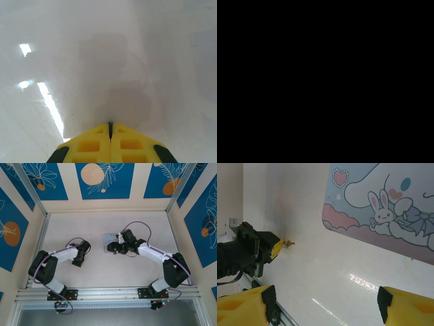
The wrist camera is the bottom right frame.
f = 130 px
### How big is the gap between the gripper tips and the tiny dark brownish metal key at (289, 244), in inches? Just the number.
10

